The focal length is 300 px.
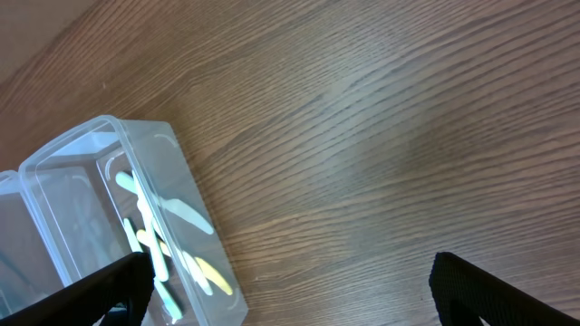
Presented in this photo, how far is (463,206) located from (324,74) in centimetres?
20.4

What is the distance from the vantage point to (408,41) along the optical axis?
0.297 meters

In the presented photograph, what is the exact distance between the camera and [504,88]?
0.278 meters

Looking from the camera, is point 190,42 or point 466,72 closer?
point 466,72

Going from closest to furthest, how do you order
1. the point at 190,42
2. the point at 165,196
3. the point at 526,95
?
the point at 526,95 → the point at 165,196 → the point at 190,42

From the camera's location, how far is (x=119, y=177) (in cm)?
43.5

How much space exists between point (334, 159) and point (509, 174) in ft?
0.571

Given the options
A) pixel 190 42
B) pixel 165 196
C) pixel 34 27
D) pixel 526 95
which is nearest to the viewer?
pixel 526 95

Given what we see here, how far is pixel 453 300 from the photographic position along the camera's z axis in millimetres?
82

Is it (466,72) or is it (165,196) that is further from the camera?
(165,196)

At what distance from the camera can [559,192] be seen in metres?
0.278

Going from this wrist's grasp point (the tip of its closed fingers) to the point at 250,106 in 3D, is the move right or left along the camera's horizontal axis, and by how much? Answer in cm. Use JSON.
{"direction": "left", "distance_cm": 4.5}

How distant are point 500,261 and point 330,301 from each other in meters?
0.196

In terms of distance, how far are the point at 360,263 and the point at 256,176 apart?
0.167 m

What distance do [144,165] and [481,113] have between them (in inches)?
13.89

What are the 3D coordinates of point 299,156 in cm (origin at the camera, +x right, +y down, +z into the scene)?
(1.5, -0.7, 35.5)

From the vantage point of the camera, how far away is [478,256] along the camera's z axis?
310 mm

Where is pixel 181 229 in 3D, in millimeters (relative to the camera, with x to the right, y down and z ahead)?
(-142, 91, 395)

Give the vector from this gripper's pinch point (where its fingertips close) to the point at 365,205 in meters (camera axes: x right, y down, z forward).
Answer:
(0.090, 0.015, 0.244)

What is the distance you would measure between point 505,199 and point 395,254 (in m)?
0.125

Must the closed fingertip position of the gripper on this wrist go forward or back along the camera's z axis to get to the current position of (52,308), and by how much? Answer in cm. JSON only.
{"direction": "back", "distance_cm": 3.5}

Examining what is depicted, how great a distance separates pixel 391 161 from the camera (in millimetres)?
322

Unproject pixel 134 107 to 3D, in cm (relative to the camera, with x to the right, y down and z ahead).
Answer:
(-22.0, -7.9, 42.1)

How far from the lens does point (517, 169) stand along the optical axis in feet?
0.938

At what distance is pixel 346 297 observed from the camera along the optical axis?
1.200ft

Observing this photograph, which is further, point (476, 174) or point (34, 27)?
point (34, 27)

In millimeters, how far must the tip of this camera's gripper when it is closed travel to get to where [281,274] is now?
317
